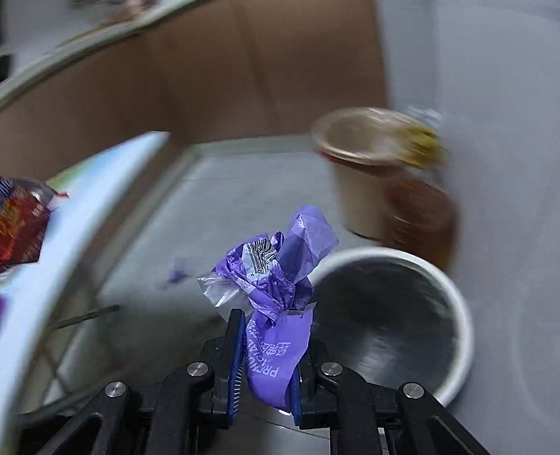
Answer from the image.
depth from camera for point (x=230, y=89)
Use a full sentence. Along the camera's viewing axis, point (x=230, y=89) is 95.3 cm out.
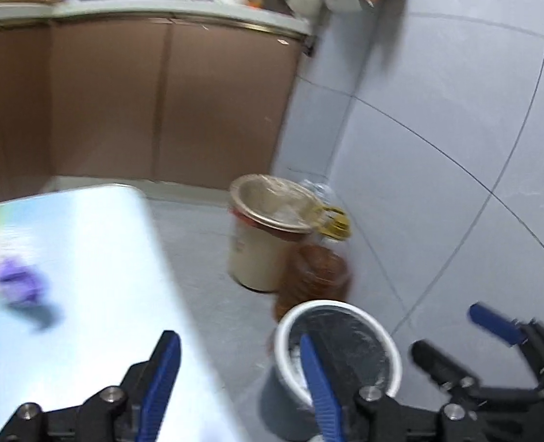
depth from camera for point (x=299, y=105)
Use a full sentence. Along the camera's viewing axis, point (x=299, y=105) is 90.3 cm out.
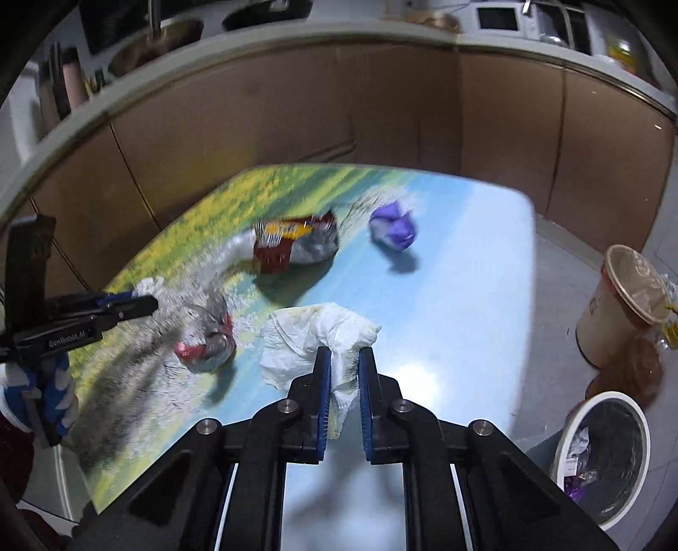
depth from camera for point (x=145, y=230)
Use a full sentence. Along the camera's viewing axis, point (x=145, y=230) is 45.9 cm out.
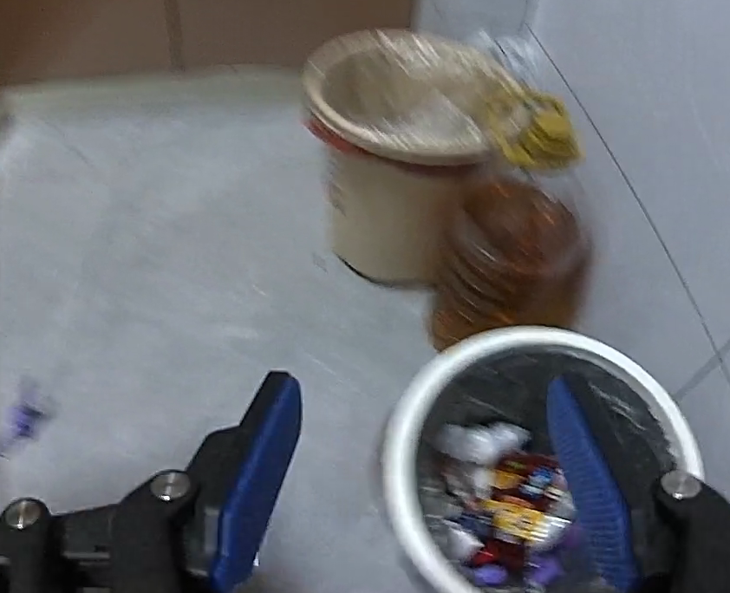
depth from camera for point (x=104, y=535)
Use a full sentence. Along the camera's viewing axis, point (x=104, y=535) is 7.4 cm out.
